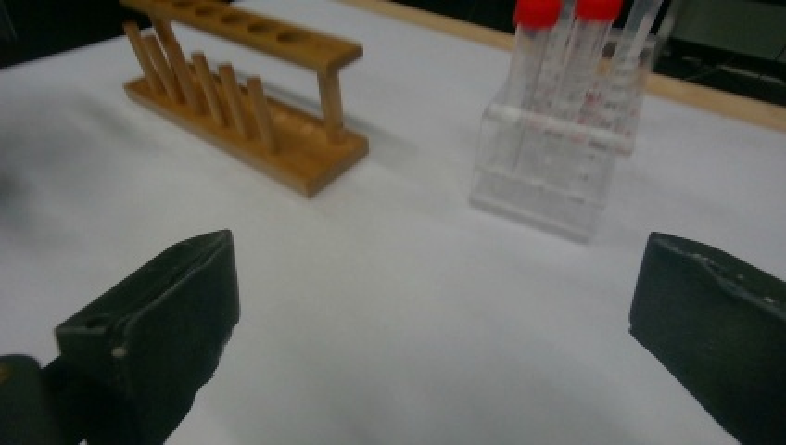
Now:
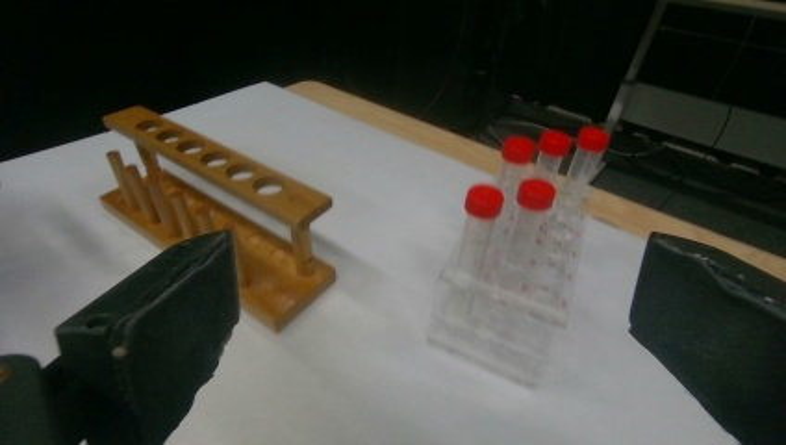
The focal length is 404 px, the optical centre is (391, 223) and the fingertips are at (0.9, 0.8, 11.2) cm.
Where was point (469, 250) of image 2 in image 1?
[519, 76]
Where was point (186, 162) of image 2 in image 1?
[204, 23]
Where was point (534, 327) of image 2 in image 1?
[593, 162]
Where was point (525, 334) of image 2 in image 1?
[581, 174]
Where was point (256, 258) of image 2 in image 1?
[285, 131]
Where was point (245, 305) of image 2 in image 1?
[275, 171]
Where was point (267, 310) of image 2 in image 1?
[298, 174]
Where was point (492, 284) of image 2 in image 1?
[545, 115]
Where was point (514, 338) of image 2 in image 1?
[568, 182]
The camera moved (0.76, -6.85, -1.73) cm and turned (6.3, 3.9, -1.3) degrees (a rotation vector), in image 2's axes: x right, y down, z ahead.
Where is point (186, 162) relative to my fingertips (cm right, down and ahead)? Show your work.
Same point in image 1: (204, 23)
Lens distortion: small
Without the rotation = (204, 23) rotated by (-6.3, -3.9, 1.3) degrees = (184, 66)
Parallax in y = 66 - 162 = -96 px
Pixels from centre = 66 - 223 = -157 px
Depth = (focal length · move down - pixels from centre · move ahead) / parallax = (404 · (-6.85) - (-157) · (-1.73)) / (-96) = (-2767.4 - 271.61) / (-96) = -3039.01 / (-96) = 31.7 cm
Right of the camera = (x - centre x) · depth / focal length = (186 - 391) · 31.7 / 404 = -16.1 cm
Down from the camera = (y - centre y) · depth / focal length = (162 - 223) · 31.7 / 404 = -4.8 cm
From the fingertips = (right, down, depth) - fingertips = (-16.1, -4.8, 31.7) - (0.9, 0.8, 11.2) = (-17.0, -5.6, 20.5) cm
Is that point where the fingertips would close? no
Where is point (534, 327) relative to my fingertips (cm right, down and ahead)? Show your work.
Same point in image 1: (593, 162)
Lens distortion: small
Without the rotation = (593, 162) rotated by (-6.3, -3.9, 1.3) degrees = (559, 212)
Parallax in y = 212 - 327 = -115 px
Pixels from centre = 212 - 223 = -11 px
Depth = (focal length · move down - pixels from centre · move ahead) / parallax = (404 · (-6.85) - (-11) · (-1.73)) / (-115) = (-2767.4 - 19.03) / (-115) = -2786.43 / (-115) = 24.2 cm
Right of the camera = (x - centre x) · depth / focal length = (534 - 391) · 24.2 / 404 = 8.6 cm
Down from the camera = (y - centre y) · depth / focal length = (327 - 223) · 24.2 / 404 = 6.2 cm
From the fingertips = (right, down, depth) - fingertips = (8.6, 6.2, 24.2) - (0.9, 0.8, 11.2) = (7.7, 5.4, 13.0) cm
Is that point where the fingertips would close? no
